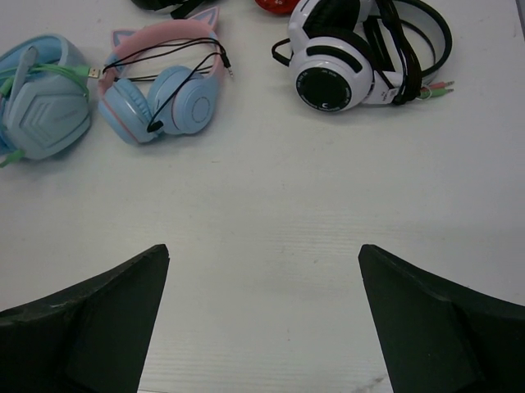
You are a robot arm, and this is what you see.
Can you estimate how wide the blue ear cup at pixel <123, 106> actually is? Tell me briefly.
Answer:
About 5.2 cm, judging by the image.
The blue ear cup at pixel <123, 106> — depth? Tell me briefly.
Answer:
37.5 cm.
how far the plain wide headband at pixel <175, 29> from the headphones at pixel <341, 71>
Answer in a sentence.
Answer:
I'd say 28.1 cm.
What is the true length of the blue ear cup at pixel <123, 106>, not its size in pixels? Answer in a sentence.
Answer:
I make the blue ear cup at pixel <123, 106> about 7.5 cm.
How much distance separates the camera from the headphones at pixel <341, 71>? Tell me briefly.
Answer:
33.9 cm from the camera.
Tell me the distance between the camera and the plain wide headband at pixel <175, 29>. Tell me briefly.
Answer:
About 47.6 cm from the camera.
